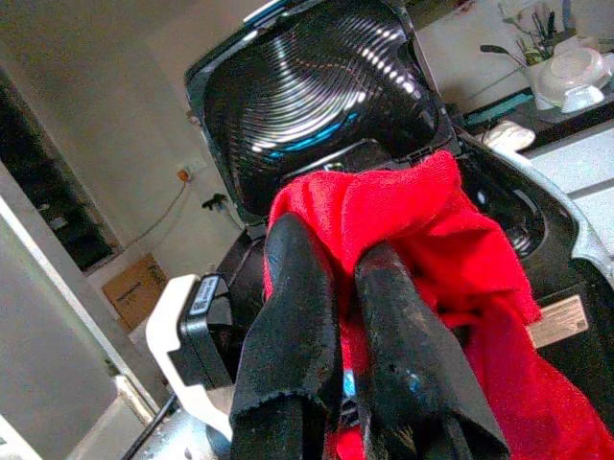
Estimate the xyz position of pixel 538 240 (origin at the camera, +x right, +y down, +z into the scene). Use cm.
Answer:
(24.6, 1.6, 40.8)

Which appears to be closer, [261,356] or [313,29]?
[261,356]

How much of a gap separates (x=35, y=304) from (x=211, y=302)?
46.8 cm

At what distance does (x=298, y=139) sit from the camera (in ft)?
2.572

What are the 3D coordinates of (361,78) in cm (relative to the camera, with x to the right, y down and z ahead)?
(10.3, -27.4, 72.3)

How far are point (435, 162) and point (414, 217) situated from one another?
0.062ft

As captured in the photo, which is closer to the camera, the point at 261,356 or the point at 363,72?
the point at 261,356

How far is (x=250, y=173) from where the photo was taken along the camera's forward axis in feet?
2.731

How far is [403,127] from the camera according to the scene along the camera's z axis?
2.403 ft

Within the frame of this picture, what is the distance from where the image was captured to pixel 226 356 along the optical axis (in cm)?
16.5

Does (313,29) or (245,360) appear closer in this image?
(245,360)

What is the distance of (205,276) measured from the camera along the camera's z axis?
0.187 m

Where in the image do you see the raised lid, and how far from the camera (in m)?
(326,85), 0.743 m

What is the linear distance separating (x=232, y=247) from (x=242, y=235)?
60 mm

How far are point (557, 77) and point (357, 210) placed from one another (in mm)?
1291

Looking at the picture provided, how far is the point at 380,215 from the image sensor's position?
0.085 meters

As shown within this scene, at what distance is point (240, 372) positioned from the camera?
6.2 cm

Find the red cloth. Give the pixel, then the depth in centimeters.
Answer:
(433, 220), 9.7 centimeters

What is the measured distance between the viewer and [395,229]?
0.086 metres
